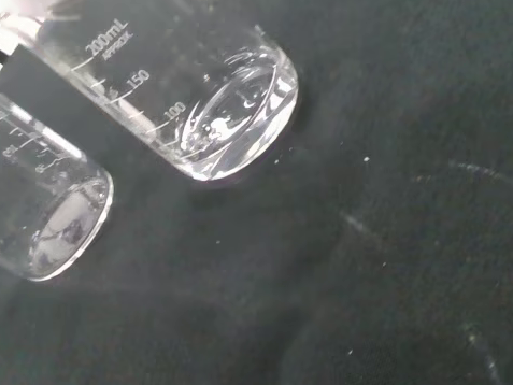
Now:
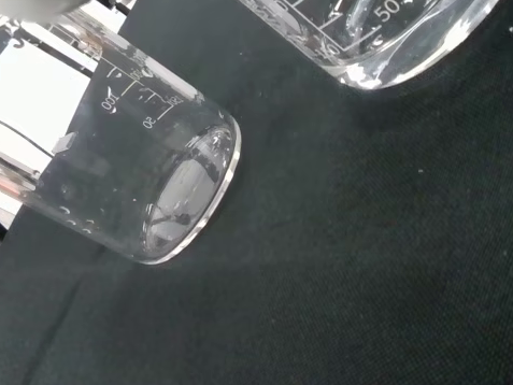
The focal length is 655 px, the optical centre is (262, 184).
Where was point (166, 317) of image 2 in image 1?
[46, 322]
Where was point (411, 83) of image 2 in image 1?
[226, 180]
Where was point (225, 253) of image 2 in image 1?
[94, 278]
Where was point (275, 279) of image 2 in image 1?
[125, 301]
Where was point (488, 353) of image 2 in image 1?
[228, 353]
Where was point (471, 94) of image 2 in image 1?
[252, 197]
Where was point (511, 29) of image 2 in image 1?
[277, 160]
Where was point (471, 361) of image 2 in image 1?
[220, 358]
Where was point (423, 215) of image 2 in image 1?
[214, 270]
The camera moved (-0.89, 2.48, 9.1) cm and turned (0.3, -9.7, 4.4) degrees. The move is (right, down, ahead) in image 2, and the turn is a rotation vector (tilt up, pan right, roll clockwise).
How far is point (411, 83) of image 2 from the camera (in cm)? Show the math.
In image 1: (226, 180)
Lens distortion: small
With the camera's turn undone = (226, 180) rotated by (-0.3, 9.7, -4.4) degrees = (337, 182)
Parallax in y = 182 - 83 = 99 px
Pixels from centre = 182 - 184 = -2 px
Depth = (focal length · move down - pixels from centre · move ahead) / parallax = (655 · 2.48 - (-2) · 9.1) / 99 = (1624.4 - (-18.2)) / 99 = 1642.6 / 99 = 16.6 cm
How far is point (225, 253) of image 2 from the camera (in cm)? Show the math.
In image 1: (94, 278)
Lens distortion: small
With the camera's turn undone = (94, 278) rotated by (-0.3, 9.7, -4.4) degrees = (216, 287)
Parallax in y = 287 - 253 = 34 px
Pixels from centre = 287 - 184 = 103 px
Depth = (focal length · move down - pixels from centre · move ahead) / parallax = (655 · 2.48 - 103 · 9.1) / 34 = (1624.4 - 937.3) / 34 = 687.1 / 34 = 20.2 cm
